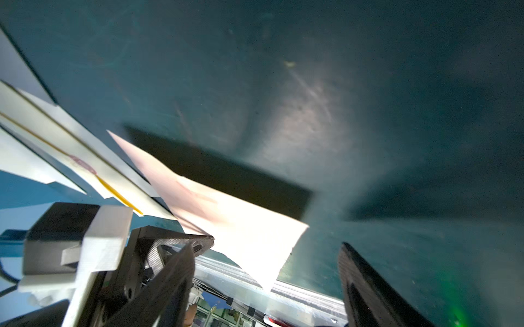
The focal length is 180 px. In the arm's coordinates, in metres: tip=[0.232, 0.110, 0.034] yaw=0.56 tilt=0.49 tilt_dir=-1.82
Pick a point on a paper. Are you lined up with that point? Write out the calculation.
Paper: at (257, 235)
Where the gripper would land: (281, 204)
Offset right in the picture ≈ -0.017 m
Offset up in the picture ≈ -0.060 m
Picture right, in the arm's axes = (cos(yaw), sin(yaw)) = (cos(0.56), sin(0.56)) = (0.847, 0.531)
Picture up, in the arm's axes = (-sin(yaw), cos(yaw)) = (-0.531, 0.847)
Move = offset right · picture right + offset up · picture up = -0.017 · (0.847, 0.531) + (-0.060) · (-0.531, 0.847) = (0.017, -0.060) m
Target = tip + move = (0.232, 0.110) + (0.017, -0.060) = (0.249, 0.050) m
Length of the move = √(0.017² + (-0.060)²) = 0.062 m
Lined up (within 0.02 m)? 0.062 ≥ 0.02, so no
